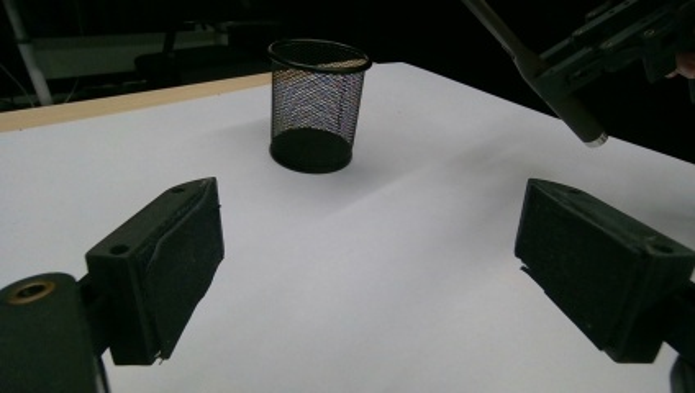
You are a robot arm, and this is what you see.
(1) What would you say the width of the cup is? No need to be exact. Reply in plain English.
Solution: Probably around 8 cm.
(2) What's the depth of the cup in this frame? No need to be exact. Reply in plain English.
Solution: About 29 cm.
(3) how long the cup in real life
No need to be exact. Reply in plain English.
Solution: Roughly 13 cm at its longest.
